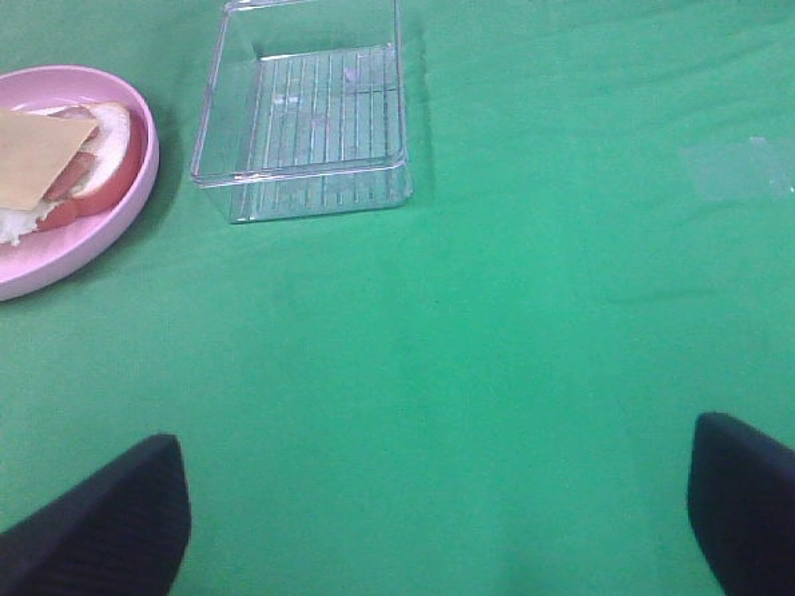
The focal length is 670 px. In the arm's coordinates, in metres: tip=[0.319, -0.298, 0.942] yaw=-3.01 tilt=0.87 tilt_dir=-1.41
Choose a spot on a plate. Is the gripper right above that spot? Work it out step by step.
Plate: at (46, 257)
Going straight down, the gripper lands at: (431, 589)
Gap right in the picture ≈ -0.242 m
Gap up in the picture ≈ 0.199 m
Picture right, in the arm's axes = (cos(yaw), sin(yaw)) = (cos(-3.01), sin(-3.01)) = (-0.991, -0.131)
Picture up, in the arm's axes = (-sin(yaw), cos(yaw)) = (0.131, -0.991)
Move = gap right · picture right + gap up · picture up = -0.242 · (-0.991, -0.131) + 0.199 · (0.131, -0.991) = (0.266, -0.166) m
Target = tip + move = (0.319, -0.298) + (0.266, -0.166) = (0.585, -0.464) m
Length of the move = √(0.266² + (-0.166)²) = 0.314 m
Lined up (within 0.02 m)? 0.314 ≥ 0.02, so no
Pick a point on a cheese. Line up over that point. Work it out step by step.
Cheese: at (36, 143)
Going straight down, the gripper lands at: (431, 589)
Gap right in the picture ≈ -0.260 m
Gap up in the picture ≈ 0.278 m
Picture right, in the arm's axes = (cos(yaw), sin(yaw)) = (cos(-3.01), sin(-3.01)) = (-0.991, -0.131)
Picture up, in the arm's axes = (-sin(yaw), cos(yaw)) = (0.131, -0.991)
Move = gap right · picture right + gap up · picture up = -0.260 · (-0.991, -0.131) + 0.278 · (0.131, -0.991) = (0.294, -0.241) m
Target = tip + move = (0.319, -0.298) + (0.294, -0.241) = (0.613, -0.539) m
Length of the move = √(0.294² + (-0.241)²) = 0.380 m
Lined up to begin with (within 0.02 m)? 0.380 ≥ 0.02, so no
